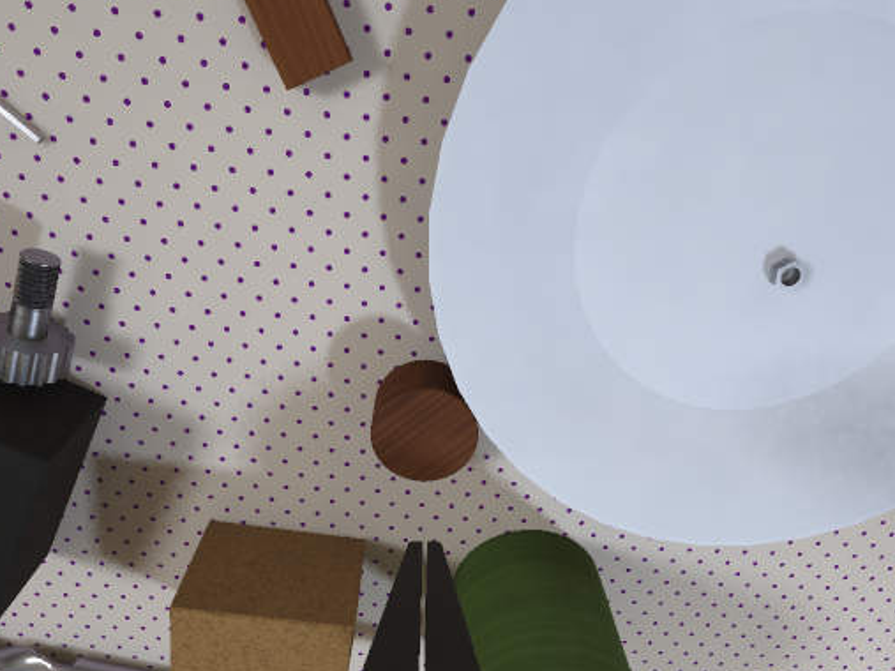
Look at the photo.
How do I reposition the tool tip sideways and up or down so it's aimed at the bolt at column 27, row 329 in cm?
left: 13.2, up: 0.1
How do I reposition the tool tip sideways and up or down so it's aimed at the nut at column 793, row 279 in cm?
right: 12.5, up: 1.2
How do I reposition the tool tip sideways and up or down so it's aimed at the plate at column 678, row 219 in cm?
right: 8.3, up: 3.3
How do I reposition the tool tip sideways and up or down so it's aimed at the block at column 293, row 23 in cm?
left: 3.8, up: 8.9
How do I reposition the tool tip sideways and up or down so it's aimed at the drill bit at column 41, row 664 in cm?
left: 17.6, down: 16.3
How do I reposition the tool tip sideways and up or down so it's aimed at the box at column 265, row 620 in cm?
left: 5.9, down: 9.8
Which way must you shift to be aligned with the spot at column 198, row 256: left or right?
left
